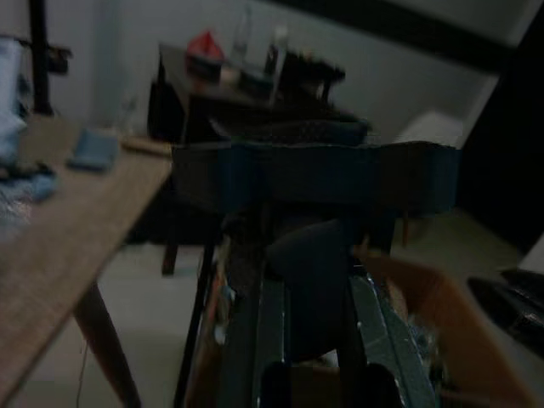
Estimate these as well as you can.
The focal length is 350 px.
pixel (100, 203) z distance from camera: 36.1 centimetres
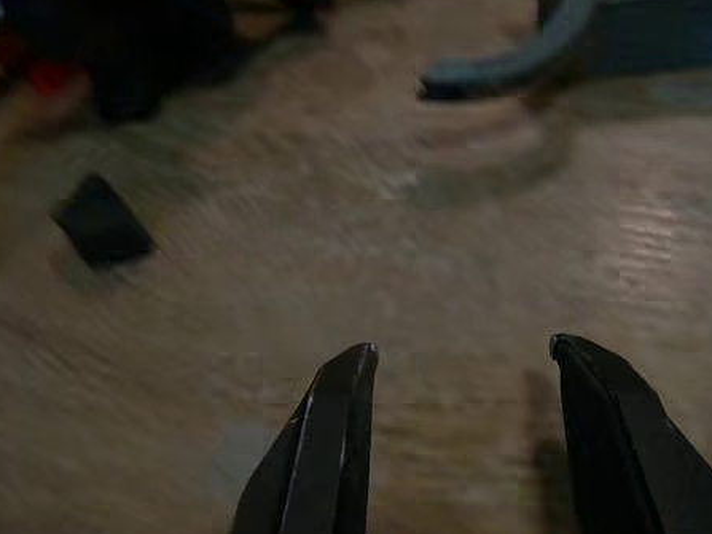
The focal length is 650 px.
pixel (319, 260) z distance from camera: 16.2 centimetres
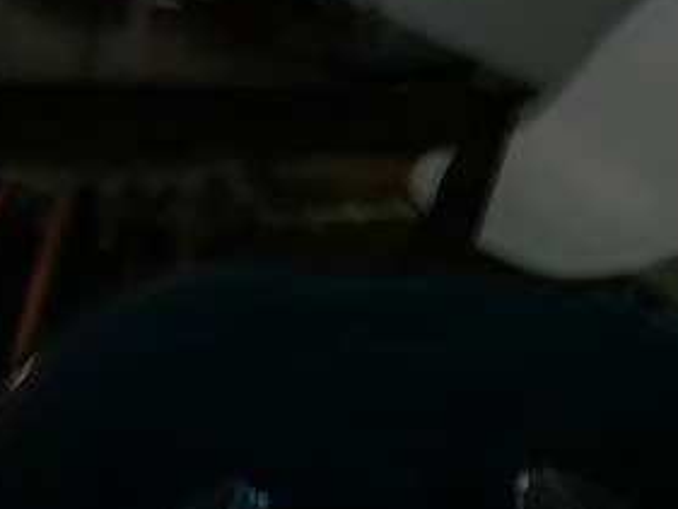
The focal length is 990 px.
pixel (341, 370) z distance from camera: 44.4 centimetres
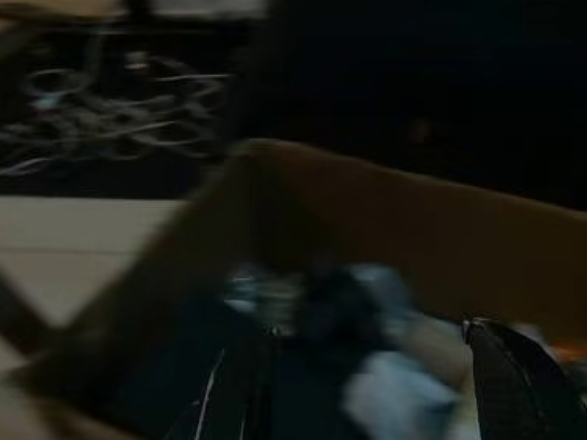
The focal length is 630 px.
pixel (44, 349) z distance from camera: 38.6 centimetres
